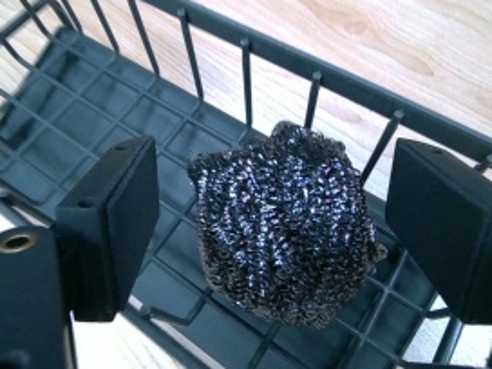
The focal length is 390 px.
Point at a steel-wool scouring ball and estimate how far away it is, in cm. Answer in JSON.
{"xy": [292, 252], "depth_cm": 11.1}
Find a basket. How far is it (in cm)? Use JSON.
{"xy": [75, 89], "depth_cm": 21.8}
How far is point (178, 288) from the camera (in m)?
0.175
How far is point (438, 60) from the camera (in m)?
0.248
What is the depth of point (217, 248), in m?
0.119
